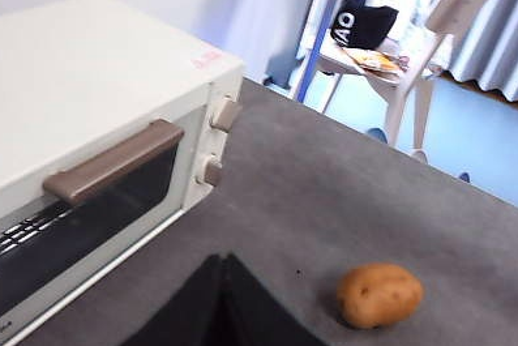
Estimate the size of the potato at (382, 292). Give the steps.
Real span ≈ 8.7 cm
Endpoints: (339, 303), (420, 284)
Apparent span = √((420 − 339)² + (303 − 284)²) = 83 px
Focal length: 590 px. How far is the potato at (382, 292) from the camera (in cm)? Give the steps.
Distance from the camera = focal length × real span / apparent span = 590 × 8.7 / 83 = 61.8 cm
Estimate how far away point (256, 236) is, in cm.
70.3
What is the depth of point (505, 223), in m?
0.836
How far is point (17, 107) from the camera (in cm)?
45.1
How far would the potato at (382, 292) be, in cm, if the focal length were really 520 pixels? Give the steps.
Distance from the camera = focal length × real span / apparent span = 520 × 8.7 / 83 = 54.5 cm
